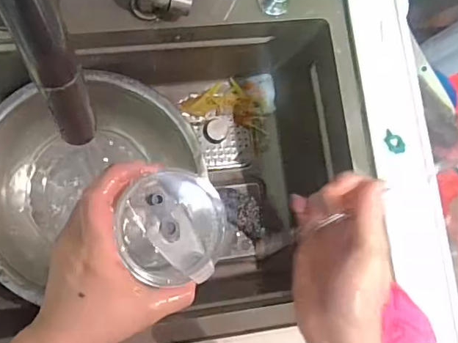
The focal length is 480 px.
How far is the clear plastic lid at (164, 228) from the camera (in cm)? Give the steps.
Edges: (171, 168), (170, 287)
True size ~ 8.9 cm
Size in the image = sqrt((171 - 170)**2 + (287 - 168)**2) = 119 px
Distance = focal length * true size / size in the image = 480 * 8.9 / 119 = 35.9 cm
